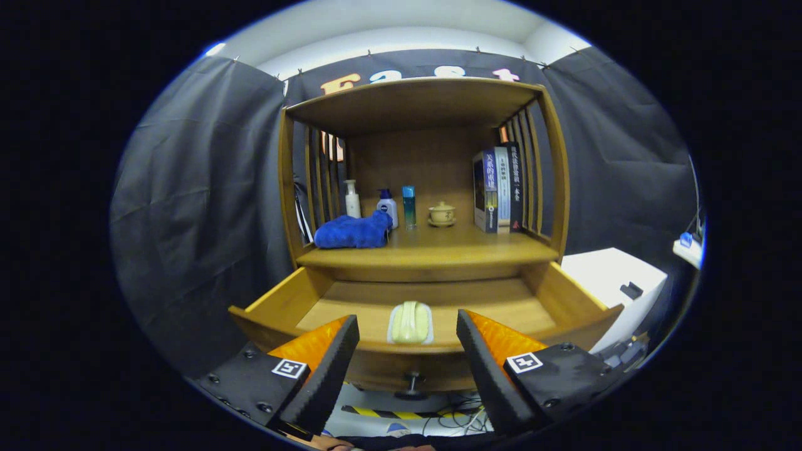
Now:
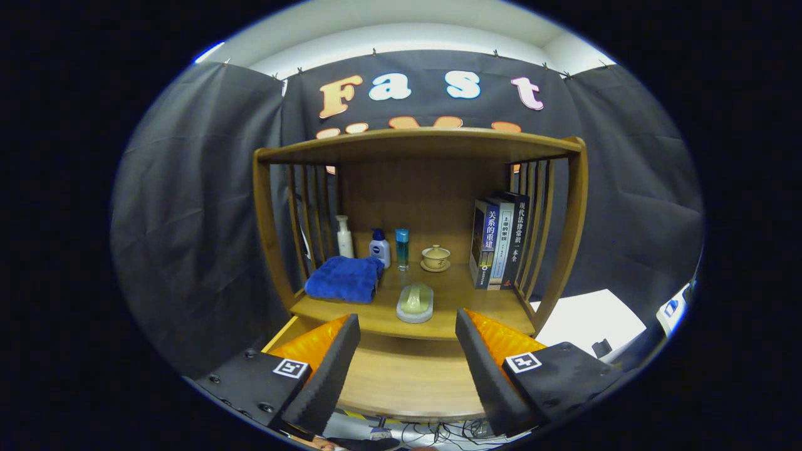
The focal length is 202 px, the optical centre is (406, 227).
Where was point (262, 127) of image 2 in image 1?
[267, 121]
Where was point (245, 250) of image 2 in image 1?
[248, 233]
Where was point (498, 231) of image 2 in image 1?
[497, 171]
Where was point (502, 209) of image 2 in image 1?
[497, 152]
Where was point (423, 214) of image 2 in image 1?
[426, 176]
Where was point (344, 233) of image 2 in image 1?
[352, 195]
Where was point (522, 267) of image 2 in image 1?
[526, 208]
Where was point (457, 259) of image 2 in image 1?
[462, 215]
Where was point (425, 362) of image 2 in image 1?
[447, 308]
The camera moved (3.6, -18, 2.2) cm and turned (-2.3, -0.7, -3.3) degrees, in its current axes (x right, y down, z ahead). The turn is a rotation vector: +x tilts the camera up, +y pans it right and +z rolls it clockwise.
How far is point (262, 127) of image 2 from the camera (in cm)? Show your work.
Match in image 1: (267, 121)
Lens distortion: too large to triangulate
Estimated depth ≈ 81.4 cm
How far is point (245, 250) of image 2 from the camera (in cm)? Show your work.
Match in image 1: (248, 233)
Lens distortion: too large to triangulate
Estimated depth ≈ 78.8 cm
